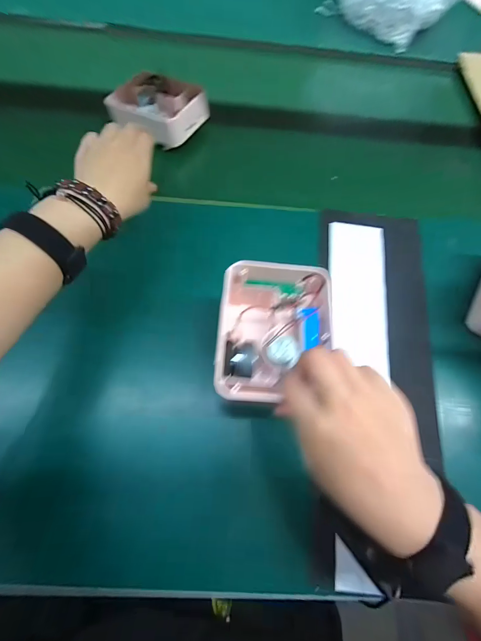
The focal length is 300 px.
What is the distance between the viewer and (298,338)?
274mm

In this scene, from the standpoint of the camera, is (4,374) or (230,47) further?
(230,47)

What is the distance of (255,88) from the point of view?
820 millimetres

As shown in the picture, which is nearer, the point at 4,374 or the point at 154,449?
the point at 4,374

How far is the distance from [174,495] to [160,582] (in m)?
0.095

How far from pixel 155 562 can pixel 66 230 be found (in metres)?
0.409

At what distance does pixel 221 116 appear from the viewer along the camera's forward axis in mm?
479

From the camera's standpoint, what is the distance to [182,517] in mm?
421

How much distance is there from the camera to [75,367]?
35.7cm

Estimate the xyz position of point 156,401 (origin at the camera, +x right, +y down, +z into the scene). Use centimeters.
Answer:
(-12.3, 11.9, 43.9)

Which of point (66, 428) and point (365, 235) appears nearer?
point (66, 428)

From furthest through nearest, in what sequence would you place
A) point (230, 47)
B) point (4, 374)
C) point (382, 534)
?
point (230, 47), point (4, 374), point (382, 534)

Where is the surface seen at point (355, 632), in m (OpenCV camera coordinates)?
(0.252, 0.682, 0.659)

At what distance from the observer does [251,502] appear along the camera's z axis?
455 mm

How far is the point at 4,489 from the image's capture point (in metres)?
0.301

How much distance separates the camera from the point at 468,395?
17.25 inches

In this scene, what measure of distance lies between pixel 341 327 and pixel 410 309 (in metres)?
0.089

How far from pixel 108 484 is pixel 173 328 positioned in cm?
21.9

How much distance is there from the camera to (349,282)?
394 millimetres

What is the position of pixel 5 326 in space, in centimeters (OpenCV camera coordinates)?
(-17.9, 0.4, 22.9)

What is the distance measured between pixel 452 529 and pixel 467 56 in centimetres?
85.0

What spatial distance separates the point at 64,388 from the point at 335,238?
0.388 meters

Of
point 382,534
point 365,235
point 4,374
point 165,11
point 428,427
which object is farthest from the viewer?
point 165,11
